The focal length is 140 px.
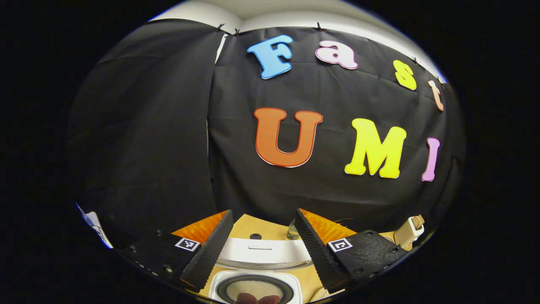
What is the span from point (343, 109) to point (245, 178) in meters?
0.62

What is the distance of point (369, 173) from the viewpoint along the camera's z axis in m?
0.50

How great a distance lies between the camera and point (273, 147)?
24.78 inches

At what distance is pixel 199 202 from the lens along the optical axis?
2.100ft

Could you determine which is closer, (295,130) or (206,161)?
(295,130)

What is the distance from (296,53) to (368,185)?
0.85 m

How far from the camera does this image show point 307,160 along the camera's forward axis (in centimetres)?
58.9

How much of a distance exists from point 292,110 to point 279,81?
0.625ft

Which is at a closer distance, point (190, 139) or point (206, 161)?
point (190, 139)

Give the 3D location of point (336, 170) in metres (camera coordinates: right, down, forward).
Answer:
(0.307, 0.086, 0.555)

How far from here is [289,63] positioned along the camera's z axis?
1.784ft

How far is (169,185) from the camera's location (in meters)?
0.50

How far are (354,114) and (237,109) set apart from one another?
571 millimetres

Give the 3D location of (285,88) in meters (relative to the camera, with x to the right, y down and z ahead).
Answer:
(0.076, -0.355, 0.578)

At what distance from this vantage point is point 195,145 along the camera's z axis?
0.61 meters

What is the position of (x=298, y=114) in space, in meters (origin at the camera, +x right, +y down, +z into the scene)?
(0.132, -0.200, 0.574)

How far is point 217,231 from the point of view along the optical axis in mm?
93

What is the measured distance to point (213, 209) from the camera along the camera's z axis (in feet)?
2.37

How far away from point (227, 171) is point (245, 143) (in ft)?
0.69

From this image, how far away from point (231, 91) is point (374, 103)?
73.3 centimetres

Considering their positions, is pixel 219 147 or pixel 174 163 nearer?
pixel 174 163
